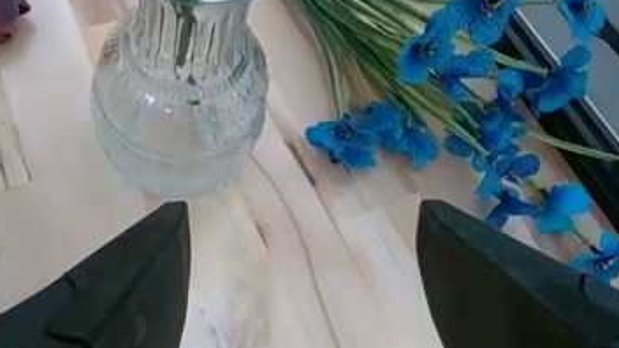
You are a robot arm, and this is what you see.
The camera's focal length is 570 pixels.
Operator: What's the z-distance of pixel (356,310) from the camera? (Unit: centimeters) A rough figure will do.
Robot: Pixel (356,310) sits about 27 centimeters away.
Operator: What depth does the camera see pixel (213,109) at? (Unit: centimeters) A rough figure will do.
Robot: 22 centimeters from the camera.
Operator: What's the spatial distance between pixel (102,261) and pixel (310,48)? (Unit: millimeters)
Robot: The distance is about 264 millimeters.
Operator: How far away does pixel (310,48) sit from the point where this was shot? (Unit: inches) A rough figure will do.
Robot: Approximately 13 inches.
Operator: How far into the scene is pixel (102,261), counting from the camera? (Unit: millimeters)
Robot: Pixel (102,261) sits about 77 millimeters away.
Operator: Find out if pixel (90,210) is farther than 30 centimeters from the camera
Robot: no
